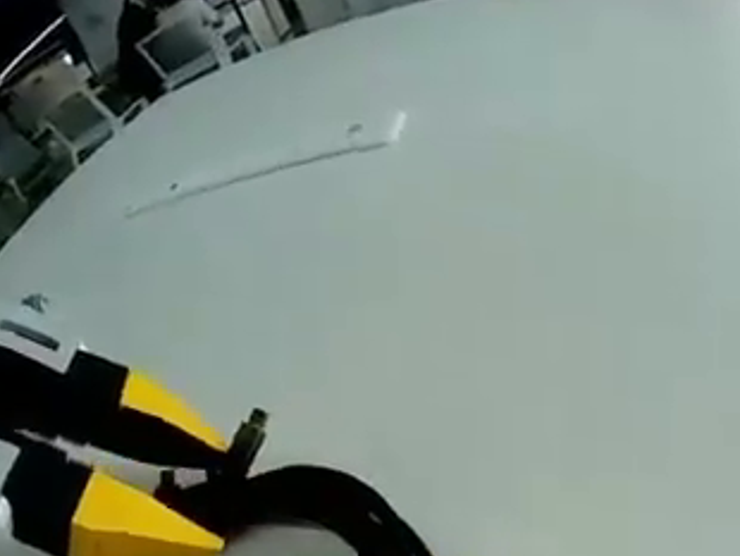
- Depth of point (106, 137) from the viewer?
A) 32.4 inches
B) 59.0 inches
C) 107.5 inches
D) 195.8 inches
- C
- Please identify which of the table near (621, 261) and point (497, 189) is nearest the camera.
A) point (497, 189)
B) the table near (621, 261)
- B
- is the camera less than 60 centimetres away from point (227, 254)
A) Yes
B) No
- A
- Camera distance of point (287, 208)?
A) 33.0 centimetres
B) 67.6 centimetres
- A
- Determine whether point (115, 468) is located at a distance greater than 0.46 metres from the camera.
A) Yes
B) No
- B
